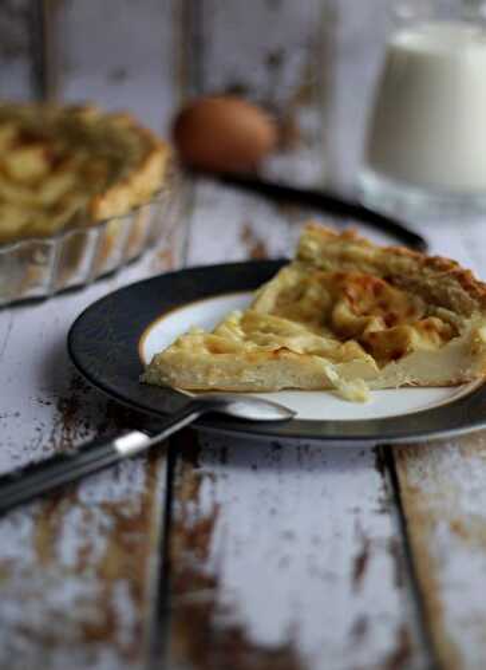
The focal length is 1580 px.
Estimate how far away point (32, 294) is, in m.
0.678
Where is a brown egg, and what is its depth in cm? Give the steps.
Position in the image: (224, 134)
Endpoints: (173, 131), (276, 137)
Apparent size = sqrt((276 - 173)^2 + (137 - 131)^2) = 103 px
True size: about 5.6 cm
Distance = focal length * true size / apparent size = 1580 * 5.6 / 103 = 85.9 cm
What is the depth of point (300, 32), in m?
0.966
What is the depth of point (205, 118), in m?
0.855
